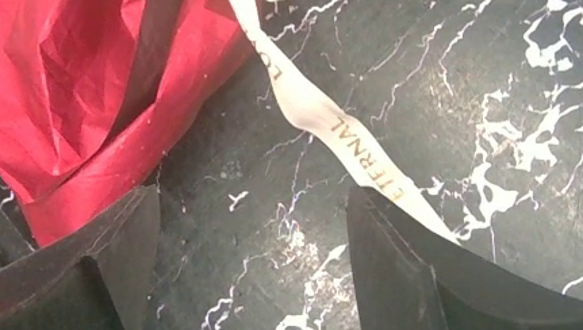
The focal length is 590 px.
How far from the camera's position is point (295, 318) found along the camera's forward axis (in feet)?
1.181

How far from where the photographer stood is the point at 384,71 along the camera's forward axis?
13.68 inches

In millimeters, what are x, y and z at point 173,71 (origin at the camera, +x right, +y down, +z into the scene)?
(-57, -46, 280)

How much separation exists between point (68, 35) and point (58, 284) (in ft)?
0.795

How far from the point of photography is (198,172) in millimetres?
373

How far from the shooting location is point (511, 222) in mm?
333

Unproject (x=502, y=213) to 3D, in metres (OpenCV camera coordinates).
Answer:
(0.117, 0.026, 0.334)

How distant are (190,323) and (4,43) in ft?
0.659

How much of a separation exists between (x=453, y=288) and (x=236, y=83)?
300 mm

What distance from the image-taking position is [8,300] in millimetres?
76

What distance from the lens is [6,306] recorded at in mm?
73

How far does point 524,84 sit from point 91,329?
29.7 cm

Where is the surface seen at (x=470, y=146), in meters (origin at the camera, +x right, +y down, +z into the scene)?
(0.101, -0.011, 0.338)

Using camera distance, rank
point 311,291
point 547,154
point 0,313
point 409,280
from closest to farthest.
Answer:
point 0,313 < point 409,280 < point 547,154 < point 311,291

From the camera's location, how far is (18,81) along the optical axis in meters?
0.295

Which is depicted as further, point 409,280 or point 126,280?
point 126,280

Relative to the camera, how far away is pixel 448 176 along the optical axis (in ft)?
1.116

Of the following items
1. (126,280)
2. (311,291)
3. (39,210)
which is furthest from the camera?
(311,291)

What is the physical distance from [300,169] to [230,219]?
55 mm

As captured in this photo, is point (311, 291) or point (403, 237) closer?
point (403, 237)

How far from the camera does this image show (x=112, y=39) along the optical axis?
31.9cm

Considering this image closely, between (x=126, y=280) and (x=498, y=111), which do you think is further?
(x=498, y=111)

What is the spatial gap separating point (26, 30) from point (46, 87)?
32 mm
